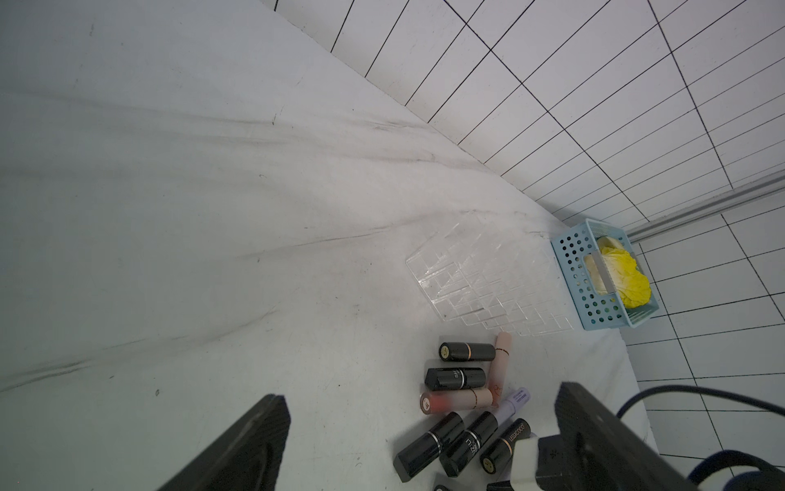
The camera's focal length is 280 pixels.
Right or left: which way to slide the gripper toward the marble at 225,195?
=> left
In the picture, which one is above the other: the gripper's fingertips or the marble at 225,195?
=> the marble at 225,195
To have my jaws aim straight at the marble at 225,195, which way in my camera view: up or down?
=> up
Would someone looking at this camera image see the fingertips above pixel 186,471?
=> yes
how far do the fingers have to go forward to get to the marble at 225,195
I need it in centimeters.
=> about 16.1 cm
